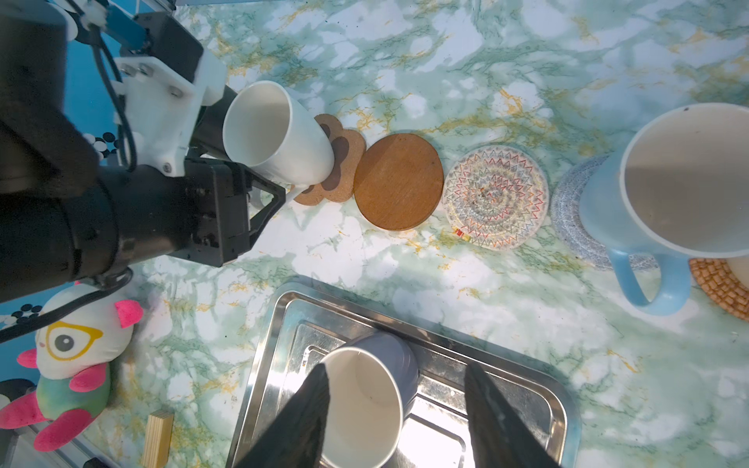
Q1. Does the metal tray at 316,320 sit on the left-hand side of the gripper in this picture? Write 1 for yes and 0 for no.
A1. 1

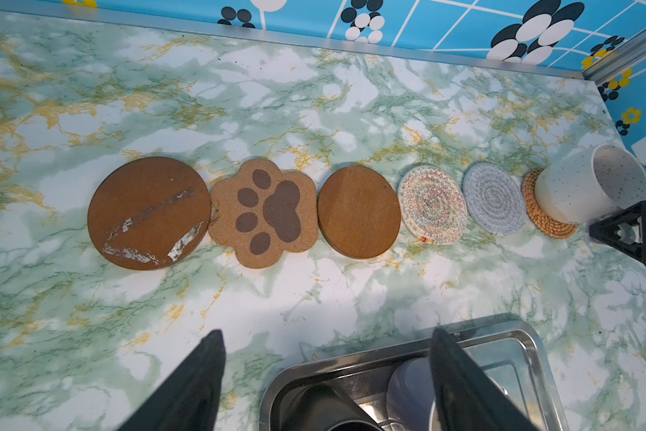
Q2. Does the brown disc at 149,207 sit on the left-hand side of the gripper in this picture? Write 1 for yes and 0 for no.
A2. 1

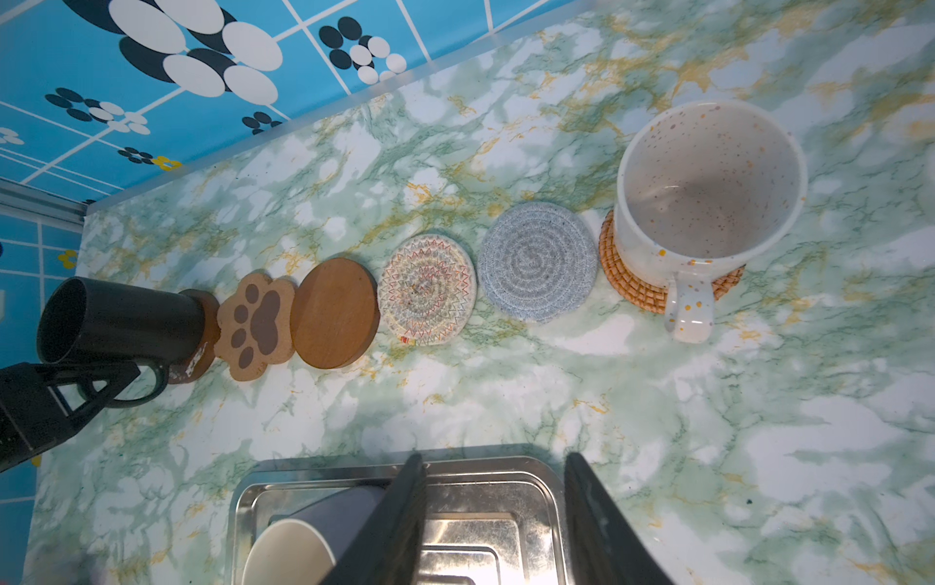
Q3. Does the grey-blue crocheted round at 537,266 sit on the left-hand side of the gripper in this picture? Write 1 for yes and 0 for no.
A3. 0

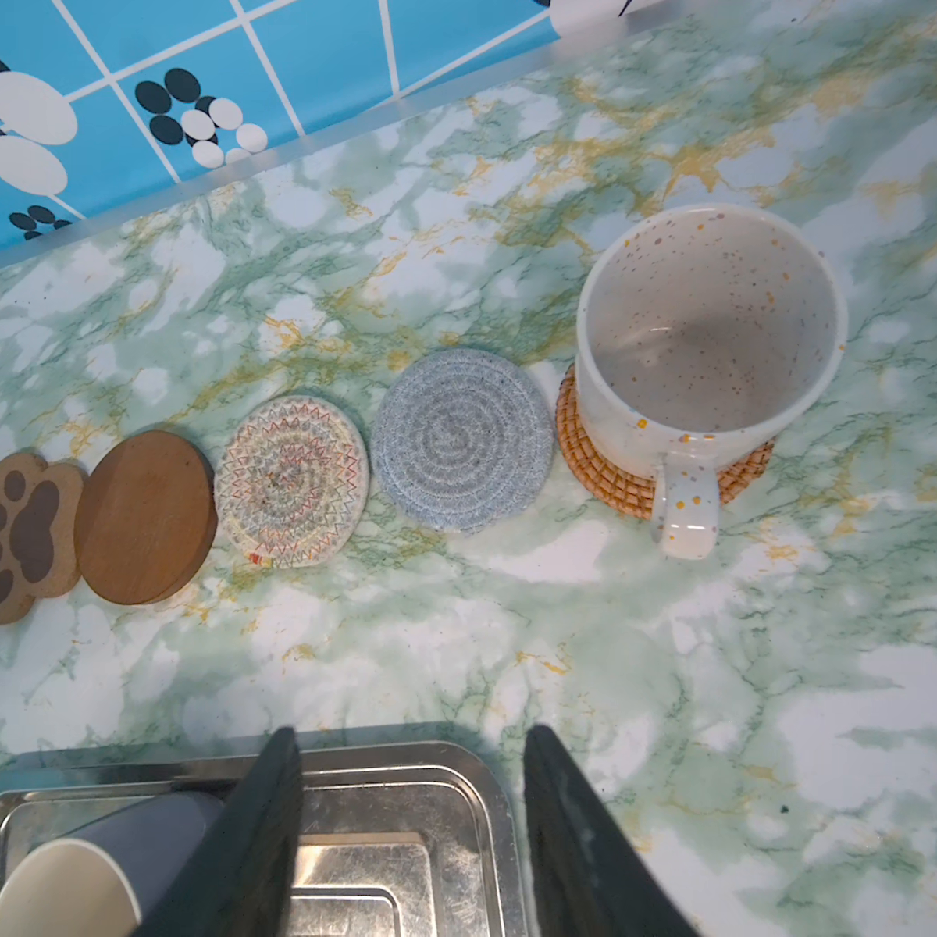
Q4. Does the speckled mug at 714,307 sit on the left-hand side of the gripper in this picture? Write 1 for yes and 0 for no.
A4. 0

